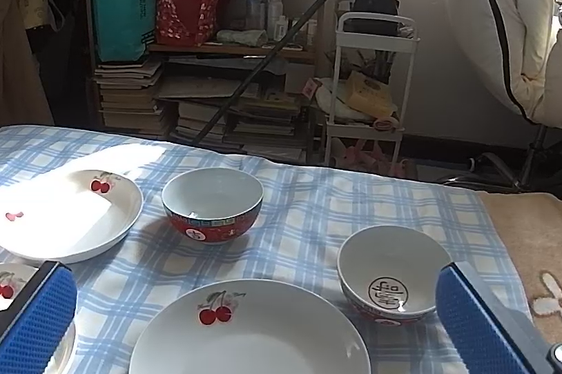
[request] Width of the red patterned bowl located at 214,205 please. [inches] A rough figure will do. Just the number.
[reply] 4
[request] The red patterned bowl located at 214,205 is how far from the camera in inches? A rough figure will do. Just the number.
[reply] 20
